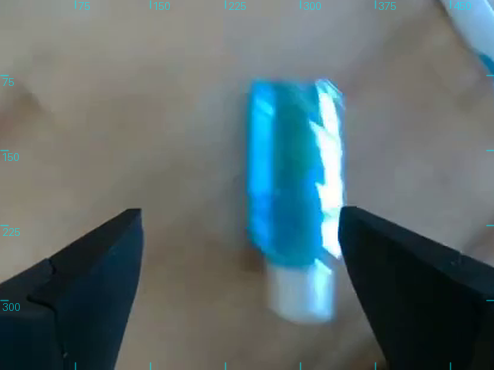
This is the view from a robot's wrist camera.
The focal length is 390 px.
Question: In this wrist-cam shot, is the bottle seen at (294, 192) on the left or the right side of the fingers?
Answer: Right

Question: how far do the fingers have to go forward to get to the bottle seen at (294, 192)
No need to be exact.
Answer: 2 cm

